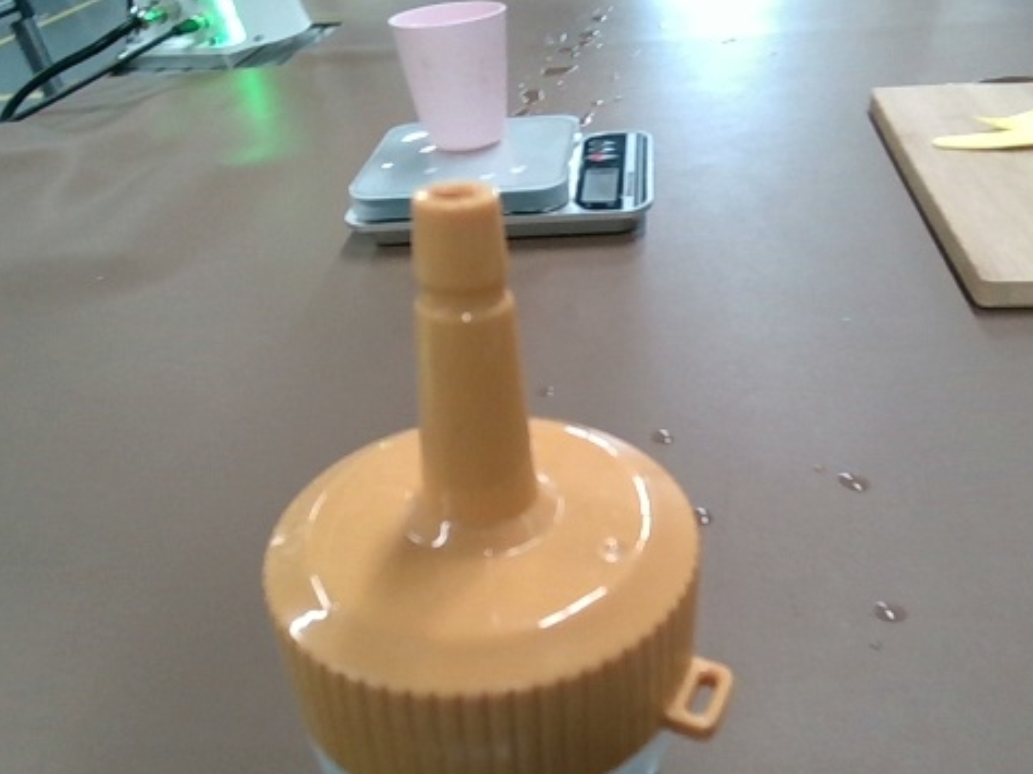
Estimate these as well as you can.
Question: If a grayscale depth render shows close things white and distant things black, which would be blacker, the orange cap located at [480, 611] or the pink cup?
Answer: The pink cup.

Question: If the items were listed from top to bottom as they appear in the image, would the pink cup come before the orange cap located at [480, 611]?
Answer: Yes.

